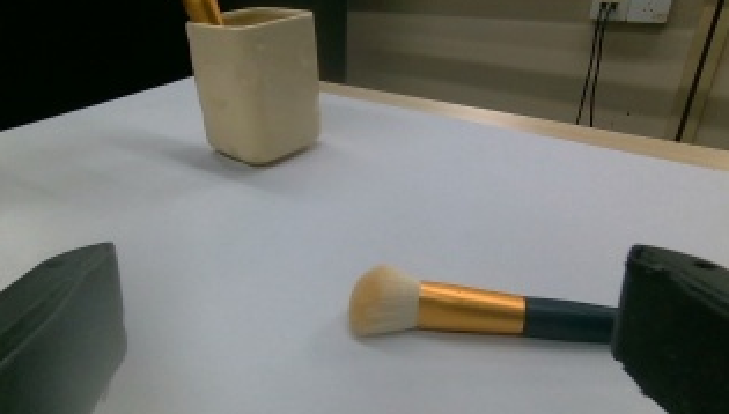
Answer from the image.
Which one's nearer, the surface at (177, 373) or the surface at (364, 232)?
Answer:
The surface at (177, 373).
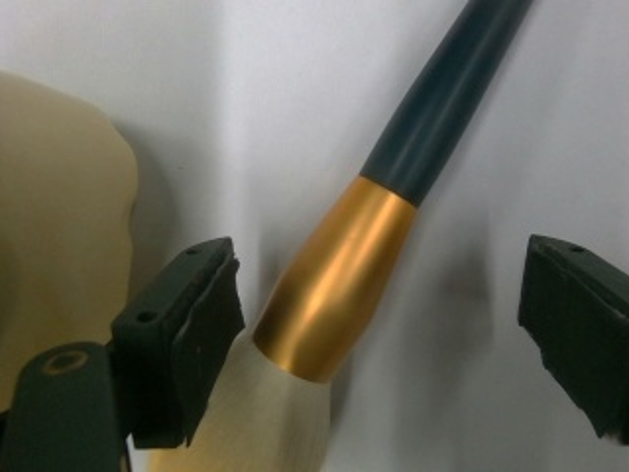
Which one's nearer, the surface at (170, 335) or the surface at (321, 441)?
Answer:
The surface at (170, 335).
